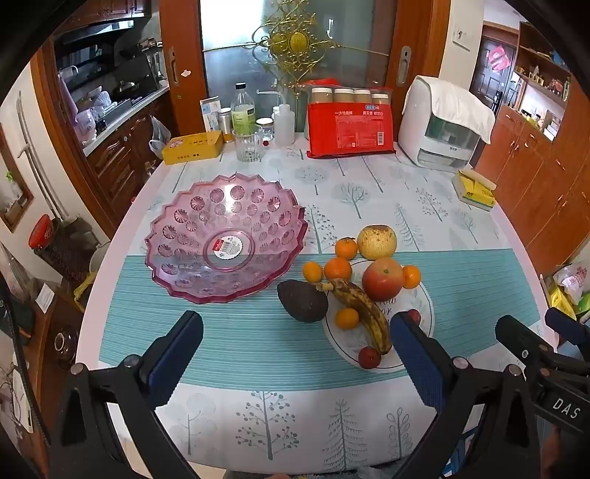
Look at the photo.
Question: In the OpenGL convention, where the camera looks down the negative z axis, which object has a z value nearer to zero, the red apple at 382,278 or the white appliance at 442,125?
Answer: the red apple

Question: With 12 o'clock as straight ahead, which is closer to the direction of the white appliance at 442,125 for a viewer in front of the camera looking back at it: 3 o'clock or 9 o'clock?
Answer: 9 o'clock

